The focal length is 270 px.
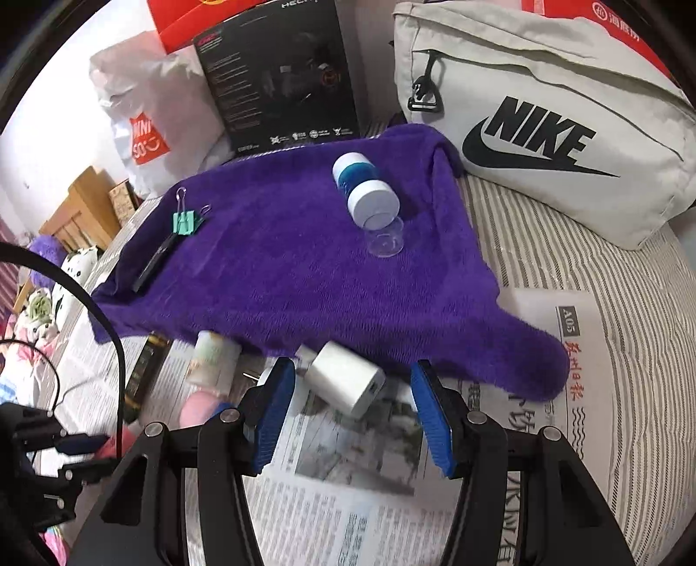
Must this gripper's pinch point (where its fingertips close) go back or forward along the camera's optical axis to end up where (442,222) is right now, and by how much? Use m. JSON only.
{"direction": "forward", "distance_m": 0.039}

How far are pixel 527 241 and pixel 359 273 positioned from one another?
13.6 cm

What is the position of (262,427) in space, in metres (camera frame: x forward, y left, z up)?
(0.074, 0.029, -0.041)

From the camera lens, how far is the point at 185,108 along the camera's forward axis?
10.24 inches

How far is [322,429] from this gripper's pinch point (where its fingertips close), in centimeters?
3.7

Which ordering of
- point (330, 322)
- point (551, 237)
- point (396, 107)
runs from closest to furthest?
point (330, 322), point (551, 237), point (396, 107)

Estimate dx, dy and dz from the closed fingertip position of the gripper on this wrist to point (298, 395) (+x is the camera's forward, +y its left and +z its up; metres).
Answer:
(0.007, 0.031, -0.017)

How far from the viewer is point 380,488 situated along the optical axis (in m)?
0.103

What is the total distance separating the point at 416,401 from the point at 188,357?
0.158m

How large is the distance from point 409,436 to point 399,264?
107 millimetres

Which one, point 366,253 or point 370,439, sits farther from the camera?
point 366,253

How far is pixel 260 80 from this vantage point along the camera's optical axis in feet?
0.840

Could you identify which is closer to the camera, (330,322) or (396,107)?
(330,322)

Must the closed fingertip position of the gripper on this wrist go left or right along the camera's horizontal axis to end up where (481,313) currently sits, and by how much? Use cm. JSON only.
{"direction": "right", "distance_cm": 5.3}

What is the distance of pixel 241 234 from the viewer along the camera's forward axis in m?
0.228

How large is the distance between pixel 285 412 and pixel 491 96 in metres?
0.263

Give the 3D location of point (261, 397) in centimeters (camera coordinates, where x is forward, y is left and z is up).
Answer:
(8.7, 3.3, -3.6)

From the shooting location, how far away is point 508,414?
0.363 feet

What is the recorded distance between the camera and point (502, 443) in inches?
2.38

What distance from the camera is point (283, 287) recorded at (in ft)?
0.592

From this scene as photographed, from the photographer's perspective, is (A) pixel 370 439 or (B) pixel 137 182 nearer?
(A) pixel 370 439

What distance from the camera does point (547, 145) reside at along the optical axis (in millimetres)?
148

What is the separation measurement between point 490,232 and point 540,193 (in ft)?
0.243

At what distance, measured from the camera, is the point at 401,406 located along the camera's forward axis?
0.418ft

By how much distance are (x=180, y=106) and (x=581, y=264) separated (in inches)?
19.90

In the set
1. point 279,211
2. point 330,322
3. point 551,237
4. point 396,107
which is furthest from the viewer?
point 396,107

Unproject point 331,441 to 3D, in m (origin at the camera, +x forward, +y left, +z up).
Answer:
(0.122, 0.011, -0.074)
